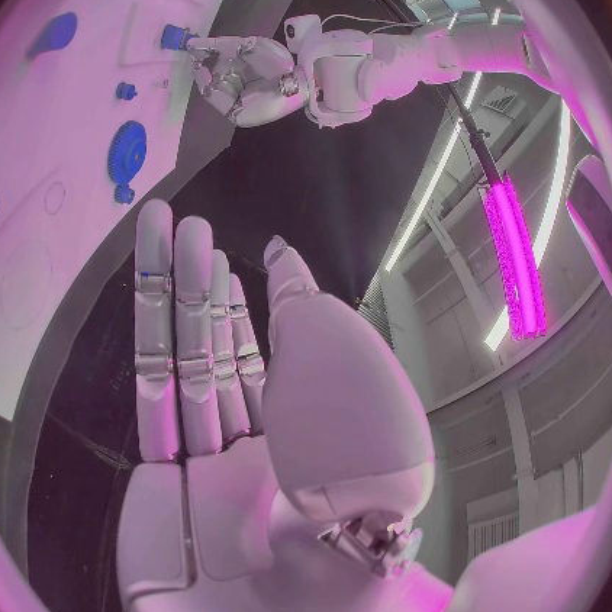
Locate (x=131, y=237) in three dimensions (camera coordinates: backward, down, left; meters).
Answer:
(-0.232, -0.095, 0.280)

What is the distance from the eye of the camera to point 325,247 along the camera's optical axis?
1245mm

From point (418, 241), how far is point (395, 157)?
2.470 m

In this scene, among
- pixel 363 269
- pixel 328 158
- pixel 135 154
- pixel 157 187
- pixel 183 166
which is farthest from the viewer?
pixel 363 269

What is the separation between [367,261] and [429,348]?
1.935 metres

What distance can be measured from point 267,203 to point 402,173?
2.949 feet

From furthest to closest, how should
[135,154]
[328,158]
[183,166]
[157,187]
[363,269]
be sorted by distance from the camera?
[363,269] > [328,158] > [183,166] > [157,187] > [135,154]

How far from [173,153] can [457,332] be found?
122.21 inches

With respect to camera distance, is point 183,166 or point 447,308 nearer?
point 183,166

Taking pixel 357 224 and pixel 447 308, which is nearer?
pixel 357 224

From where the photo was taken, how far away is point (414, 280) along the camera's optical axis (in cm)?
294.3

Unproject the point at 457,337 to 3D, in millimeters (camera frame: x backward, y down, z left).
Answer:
(-2236, 313, -2083)

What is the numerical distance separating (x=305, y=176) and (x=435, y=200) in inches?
120.50

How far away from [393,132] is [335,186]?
491mm

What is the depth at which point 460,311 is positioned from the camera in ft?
7.501

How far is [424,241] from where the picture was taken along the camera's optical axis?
2.967 meters

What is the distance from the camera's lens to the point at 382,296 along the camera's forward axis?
2052 millimetres

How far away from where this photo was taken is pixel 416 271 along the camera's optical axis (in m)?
2.946

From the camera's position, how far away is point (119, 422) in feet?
1.395

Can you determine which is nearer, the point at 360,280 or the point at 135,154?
the point at 135,154

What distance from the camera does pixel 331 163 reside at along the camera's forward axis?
101.3 cm

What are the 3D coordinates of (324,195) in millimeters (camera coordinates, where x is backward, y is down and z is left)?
(-1091, -523, -113)

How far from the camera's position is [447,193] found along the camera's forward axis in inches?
106.36
